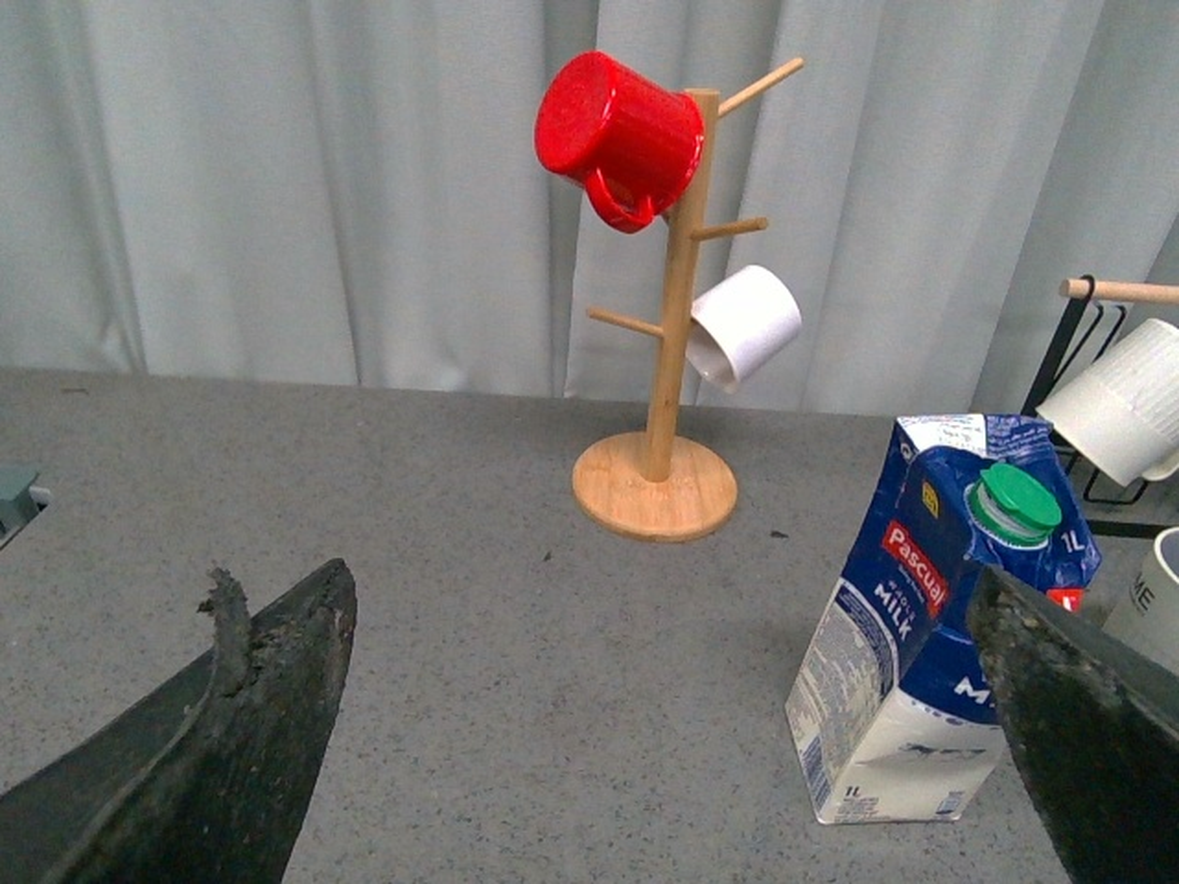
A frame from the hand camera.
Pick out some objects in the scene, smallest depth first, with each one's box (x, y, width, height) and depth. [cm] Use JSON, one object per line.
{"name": "blue and white carton", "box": [787, 414, 313, 409], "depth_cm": 30.5}
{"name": "red mug", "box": [534, 50, 170, 182], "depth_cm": 38.3}
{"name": "white mug", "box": [1103, 527, 76, 147], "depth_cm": 40.2}
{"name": "white mug", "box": [687, 265, 114, 127], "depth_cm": 49.6}
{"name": "white mug", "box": [1037, 319, 142, 167], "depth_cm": 49.9}
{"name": "black metal rack", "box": [1021, 274, 158, 266], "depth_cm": 55.6}
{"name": "wooden mug tree", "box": [573, 59, 230, 482], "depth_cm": 57.0}

